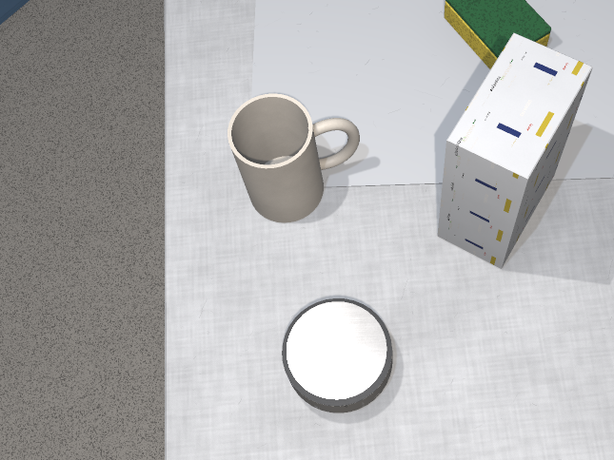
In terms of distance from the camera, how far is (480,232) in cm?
66.9

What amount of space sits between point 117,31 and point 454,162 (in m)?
1.577

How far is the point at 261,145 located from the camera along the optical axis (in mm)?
737

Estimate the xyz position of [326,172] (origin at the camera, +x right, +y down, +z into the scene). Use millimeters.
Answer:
(18, -50, 760)

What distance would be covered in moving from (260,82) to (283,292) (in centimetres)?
20.7

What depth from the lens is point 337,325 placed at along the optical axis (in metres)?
0.669

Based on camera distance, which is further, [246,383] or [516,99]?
[246,383]

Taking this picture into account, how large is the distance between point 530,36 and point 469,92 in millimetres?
71

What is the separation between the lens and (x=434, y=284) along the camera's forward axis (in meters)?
0.711

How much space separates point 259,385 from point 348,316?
9.3 cm

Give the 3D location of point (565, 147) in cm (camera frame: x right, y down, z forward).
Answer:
(22.4, -7.1, 74.6)

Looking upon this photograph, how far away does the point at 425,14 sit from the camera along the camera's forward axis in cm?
81.5

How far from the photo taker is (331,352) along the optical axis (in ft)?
2.170

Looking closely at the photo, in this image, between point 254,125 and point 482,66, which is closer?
point 254,125

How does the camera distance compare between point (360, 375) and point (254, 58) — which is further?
point (254, 58)

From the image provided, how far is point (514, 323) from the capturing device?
0.691 metres

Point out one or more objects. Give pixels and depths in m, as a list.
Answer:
- can [337, 354]: 0.660 m
- box [508, 147]: 0.566 m
- sponge [493, 20]: 0.766 m
- mug [276, 142]: 0.741 m

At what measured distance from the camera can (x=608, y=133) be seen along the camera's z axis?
2.451ft
